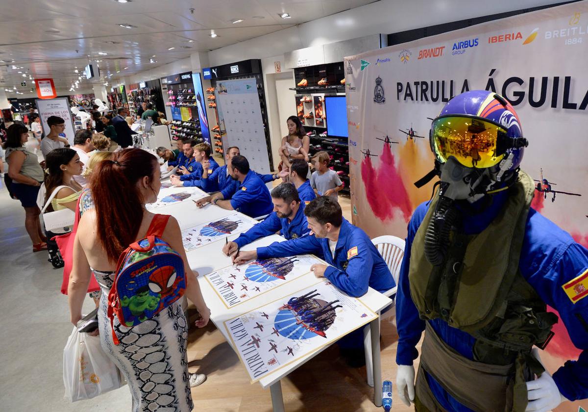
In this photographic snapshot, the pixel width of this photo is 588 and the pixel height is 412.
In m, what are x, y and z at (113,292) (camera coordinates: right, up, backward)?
(-0.69, -0.33, -1.30)

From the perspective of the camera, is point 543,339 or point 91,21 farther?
point 91,21

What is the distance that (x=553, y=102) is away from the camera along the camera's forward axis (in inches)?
70.6

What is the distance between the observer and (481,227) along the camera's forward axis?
3.16 feet

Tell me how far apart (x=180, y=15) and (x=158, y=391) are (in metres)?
4.74

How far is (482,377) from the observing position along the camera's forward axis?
102 cm

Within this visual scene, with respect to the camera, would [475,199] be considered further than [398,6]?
No

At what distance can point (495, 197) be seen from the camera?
945 millimetres

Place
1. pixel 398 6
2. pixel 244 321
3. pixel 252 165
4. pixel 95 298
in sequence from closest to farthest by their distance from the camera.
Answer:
pixel 244 321 → pixel 95 298 → pixel 398 6 → pixel 252 165

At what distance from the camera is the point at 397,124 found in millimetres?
3059

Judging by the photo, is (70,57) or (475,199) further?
(70,57)

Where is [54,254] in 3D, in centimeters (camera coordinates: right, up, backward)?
(-302, -61, -431)

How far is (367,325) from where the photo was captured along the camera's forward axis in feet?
6.29

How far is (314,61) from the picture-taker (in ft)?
18.9

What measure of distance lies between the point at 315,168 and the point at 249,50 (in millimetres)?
4582

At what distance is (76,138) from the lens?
4898 millimetres

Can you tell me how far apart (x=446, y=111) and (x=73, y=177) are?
3208 mm

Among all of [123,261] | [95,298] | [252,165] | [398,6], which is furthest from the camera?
[252,165]

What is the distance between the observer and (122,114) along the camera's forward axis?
33.7ft

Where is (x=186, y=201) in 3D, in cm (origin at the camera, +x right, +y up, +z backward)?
(-130, 5, -415)

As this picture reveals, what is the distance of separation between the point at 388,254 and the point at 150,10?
13.5 ft

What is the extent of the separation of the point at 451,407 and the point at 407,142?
7.34 feet

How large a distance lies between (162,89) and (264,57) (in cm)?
846
